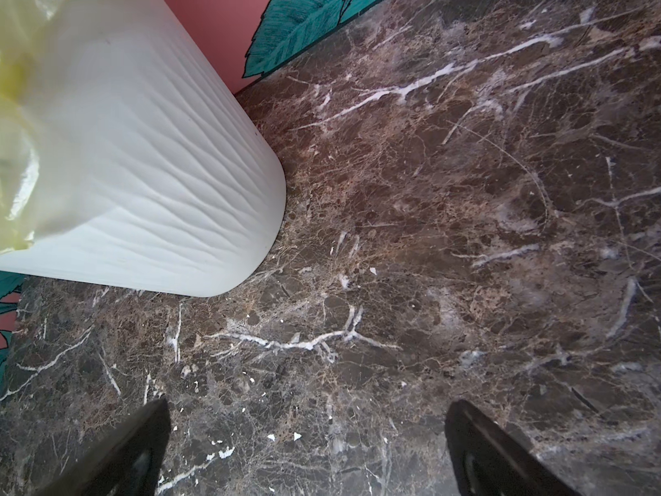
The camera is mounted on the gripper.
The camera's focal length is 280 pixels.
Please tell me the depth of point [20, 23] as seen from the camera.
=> I'd say 0.095 m.
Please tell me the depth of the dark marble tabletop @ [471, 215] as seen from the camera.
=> I'd say 0.260 m.
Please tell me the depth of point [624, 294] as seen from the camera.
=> I'd say 0.211 m.
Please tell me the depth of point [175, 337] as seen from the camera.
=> I'd say 0.344 m.
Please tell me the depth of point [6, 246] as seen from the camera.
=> I'd say 0.140 m.
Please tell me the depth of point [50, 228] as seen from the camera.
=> I'd say 0.155 m.
